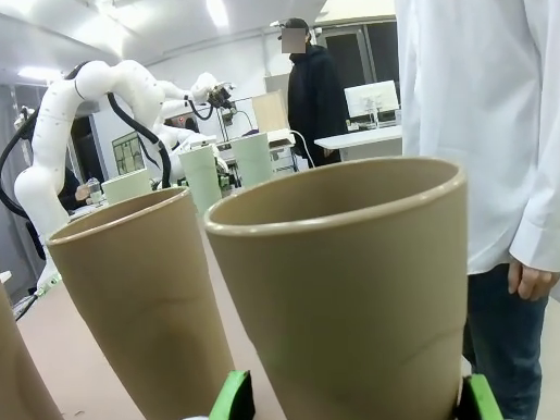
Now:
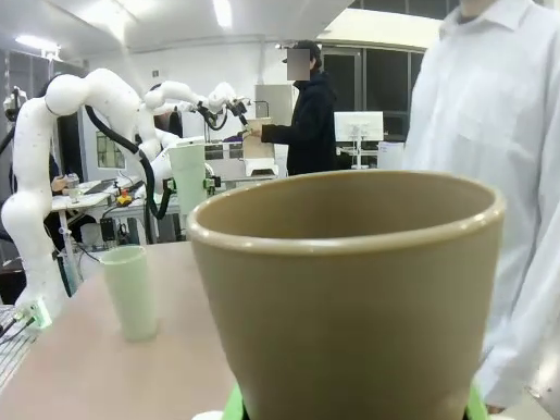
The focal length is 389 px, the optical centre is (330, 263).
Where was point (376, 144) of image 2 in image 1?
[393, 113]
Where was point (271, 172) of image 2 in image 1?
[287, 141]
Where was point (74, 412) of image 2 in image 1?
[72, 329]
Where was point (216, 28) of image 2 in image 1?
[215, 29]
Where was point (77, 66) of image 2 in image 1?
hidden
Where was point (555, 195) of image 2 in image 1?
[545, 20]
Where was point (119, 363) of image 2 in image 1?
hidden
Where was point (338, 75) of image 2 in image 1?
[343, 54]
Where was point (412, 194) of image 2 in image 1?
moved
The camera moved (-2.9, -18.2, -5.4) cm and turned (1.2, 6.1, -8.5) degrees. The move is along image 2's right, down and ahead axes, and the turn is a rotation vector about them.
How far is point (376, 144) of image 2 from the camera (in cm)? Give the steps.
Same point in image 1: (393, 113)
Lens distortion: too large to triangulate
Depth ≈ 562.8 cm
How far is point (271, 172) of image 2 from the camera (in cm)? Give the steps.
Same point in image 1: (287, 141)
Lens distortion: small
Corrected for the turn = (287, 141) rotated by (-1.2, -6.1, 8.5) degrees = (263, 140)
Shift in y = 140 - 172 = -32 px
Pixels from centre = 140 - 263 = -123 px
Depth = (focal length × move down - pixels from centre × move ahead) / shift = (389 × (-18.2) - (-123) × (-5.4)) / (-32) = (-7079.8 - 664.2) / (-32) = -7744 / (-32) = 242.0 cm
